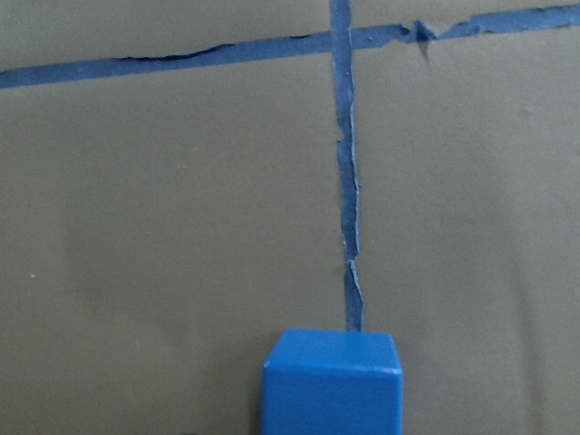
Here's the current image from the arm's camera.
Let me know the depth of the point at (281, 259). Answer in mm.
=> 202 millimeters
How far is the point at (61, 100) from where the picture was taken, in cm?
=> 21.9 centimeters
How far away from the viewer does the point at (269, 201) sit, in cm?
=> 20.3 centimeters
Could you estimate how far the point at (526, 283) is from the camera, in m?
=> 0.186 meters
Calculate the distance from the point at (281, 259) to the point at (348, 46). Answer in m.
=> 0.107 meters
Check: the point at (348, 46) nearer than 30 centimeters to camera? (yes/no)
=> Yes
